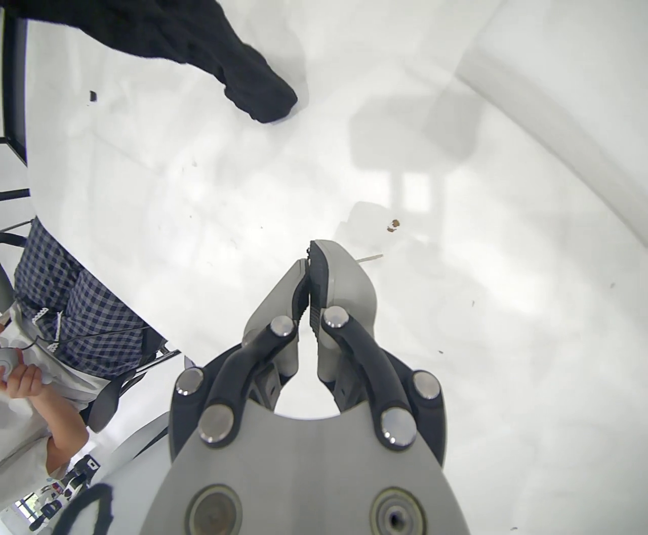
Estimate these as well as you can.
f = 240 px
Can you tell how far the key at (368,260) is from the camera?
Close to 18.4 centimeters.
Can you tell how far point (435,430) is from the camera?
Close to 6.2 centimeters.
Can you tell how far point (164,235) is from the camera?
Close to 25.8 centimeters.
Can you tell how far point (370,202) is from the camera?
Close to 16.9 centimeters.
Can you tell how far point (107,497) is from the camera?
Close to 24.7 centimeters.
